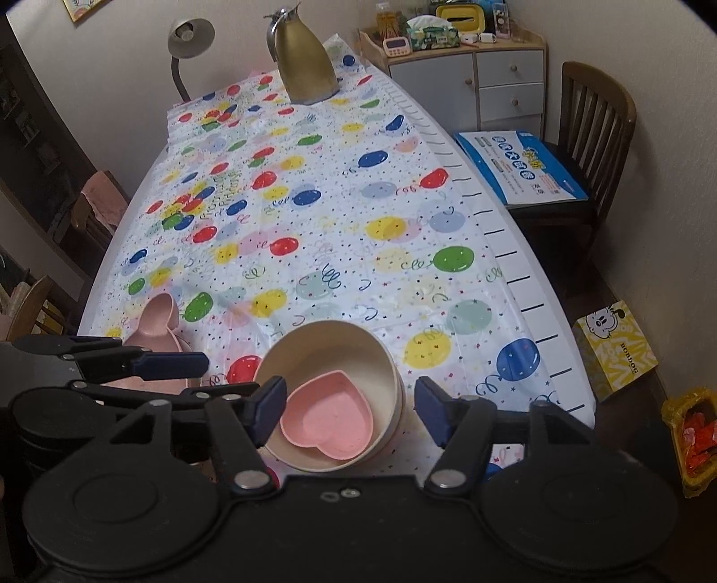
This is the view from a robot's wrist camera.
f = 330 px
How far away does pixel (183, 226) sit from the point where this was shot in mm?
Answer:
569 millimetres.
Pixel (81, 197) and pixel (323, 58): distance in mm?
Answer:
1056 millimetres.
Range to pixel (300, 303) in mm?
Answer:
392 millimetres.
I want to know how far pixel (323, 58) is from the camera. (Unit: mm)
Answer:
684 millimetres.
